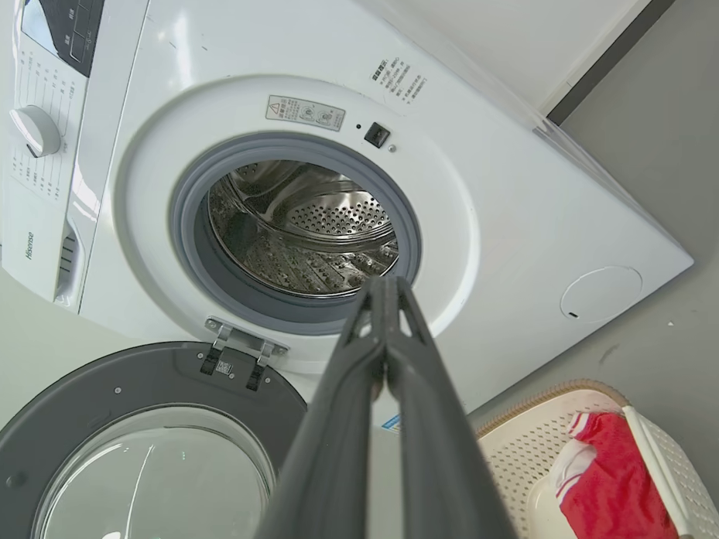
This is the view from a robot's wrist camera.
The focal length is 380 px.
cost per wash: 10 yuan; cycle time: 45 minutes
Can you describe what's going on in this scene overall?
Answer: A white front-loading washing machine appears tilted in the view, with its round door swung open and its metal drum visible. Dark gripper fingers extend from the bottom of the image toward it. In the lower right corner, a pale basket with holes holds red and white fabric on a grey floor.
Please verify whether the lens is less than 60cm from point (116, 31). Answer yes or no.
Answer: Yes
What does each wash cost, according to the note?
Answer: 10 yuan
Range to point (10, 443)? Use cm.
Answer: 47.8cm
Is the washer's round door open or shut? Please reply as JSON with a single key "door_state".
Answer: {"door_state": "open"}
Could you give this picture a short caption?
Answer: A gripper reaches toward a white front-loading washing machine beside a laundry basket.
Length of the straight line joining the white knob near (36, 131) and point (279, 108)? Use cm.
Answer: 26.5cm
